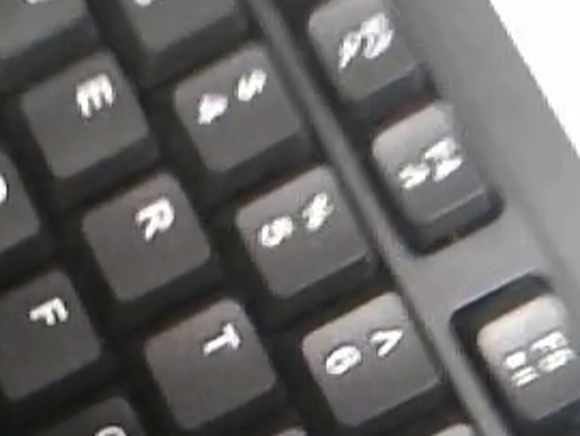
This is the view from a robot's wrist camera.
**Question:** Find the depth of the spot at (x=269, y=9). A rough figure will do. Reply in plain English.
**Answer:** 15 cm, roughly.

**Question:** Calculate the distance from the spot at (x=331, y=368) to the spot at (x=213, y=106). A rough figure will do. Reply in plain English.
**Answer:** My estimate is 4 cm.

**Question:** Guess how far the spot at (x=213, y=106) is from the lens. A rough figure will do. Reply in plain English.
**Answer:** It's roughly 14 cm from the lens.

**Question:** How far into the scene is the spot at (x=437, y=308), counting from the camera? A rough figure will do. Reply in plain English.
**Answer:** 14 cm or so.

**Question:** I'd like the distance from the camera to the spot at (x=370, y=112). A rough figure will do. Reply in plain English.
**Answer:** Its depth is about 14 cm.

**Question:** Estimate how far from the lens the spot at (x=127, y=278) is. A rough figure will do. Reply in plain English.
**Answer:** The depth is 14 cm.

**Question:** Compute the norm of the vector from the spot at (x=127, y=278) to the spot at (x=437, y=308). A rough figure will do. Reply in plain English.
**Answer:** The distance is about 4 cm.

